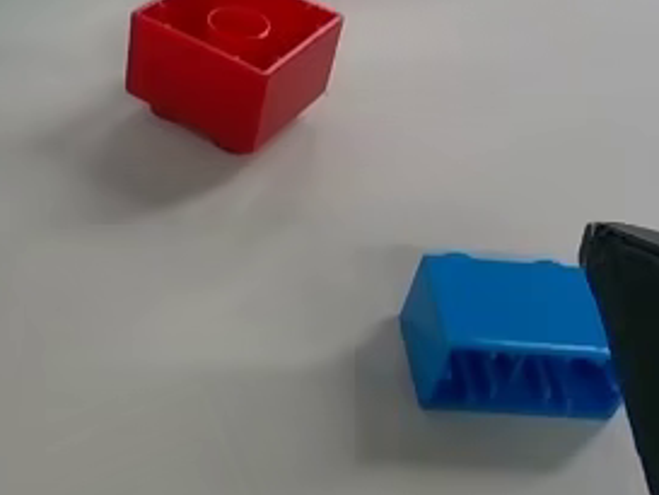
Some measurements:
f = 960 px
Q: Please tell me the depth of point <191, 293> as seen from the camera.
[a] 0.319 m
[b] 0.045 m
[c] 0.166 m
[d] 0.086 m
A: [c] 0.166 m
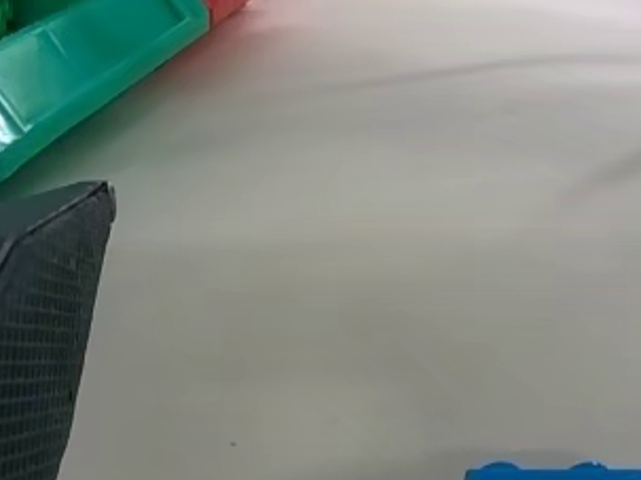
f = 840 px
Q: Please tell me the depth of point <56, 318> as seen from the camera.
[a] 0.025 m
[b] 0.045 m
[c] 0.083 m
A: [c] 0.083 m
